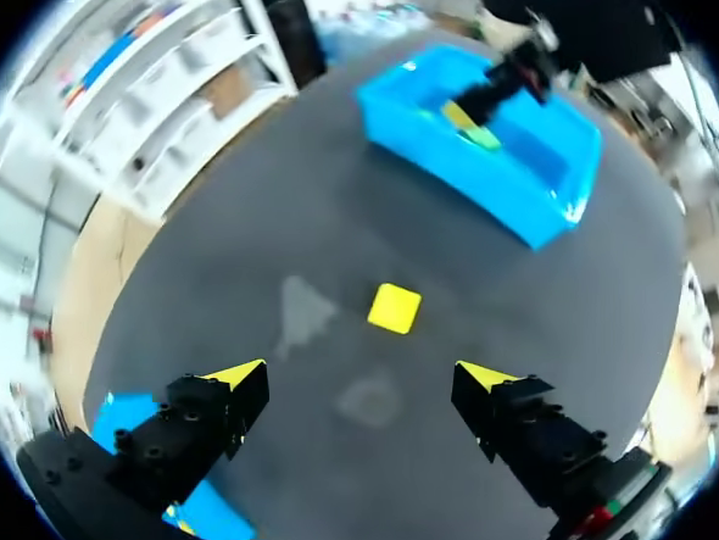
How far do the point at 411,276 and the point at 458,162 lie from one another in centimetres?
11.0

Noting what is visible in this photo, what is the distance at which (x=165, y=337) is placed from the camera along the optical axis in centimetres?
24.1

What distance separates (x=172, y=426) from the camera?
4.8cm

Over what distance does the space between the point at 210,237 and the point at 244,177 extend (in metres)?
0.086

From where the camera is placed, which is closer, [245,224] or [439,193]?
[439,193]

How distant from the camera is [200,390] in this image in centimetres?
6.5

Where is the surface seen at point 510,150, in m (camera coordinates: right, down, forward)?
(0.179, -0.142, 0.243)

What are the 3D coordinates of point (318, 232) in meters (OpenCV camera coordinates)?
(-0.040, -0.037, 0.248)

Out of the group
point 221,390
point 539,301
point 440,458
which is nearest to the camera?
point 221,390

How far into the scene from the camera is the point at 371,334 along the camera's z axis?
214 millimetres

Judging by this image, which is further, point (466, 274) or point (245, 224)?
point (245, 224)

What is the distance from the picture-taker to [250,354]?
223 millimetres

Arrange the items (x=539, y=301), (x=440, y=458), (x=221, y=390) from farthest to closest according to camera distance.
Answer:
(x=539, y=301) → (x=440, y=458) → (x=221, y=390)

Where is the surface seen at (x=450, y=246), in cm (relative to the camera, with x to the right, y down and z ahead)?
(8.3, -2.1, 22.6)

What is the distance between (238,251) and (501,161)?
265mm

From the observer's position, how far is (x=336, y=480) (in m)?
0.178

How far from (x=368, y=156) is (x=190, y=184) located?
4.635ft

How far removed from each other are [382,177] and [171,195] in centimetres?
139.2

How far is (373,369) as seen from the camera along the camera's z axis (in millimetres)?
205

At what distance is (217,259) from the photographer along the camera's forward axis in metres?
0.258

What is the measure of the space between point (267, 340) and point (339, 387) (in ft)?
0.262

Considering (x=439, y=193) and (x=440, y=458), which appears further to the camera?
(x=439, y=193)

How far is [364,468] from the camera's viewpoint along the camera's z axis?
0.179m
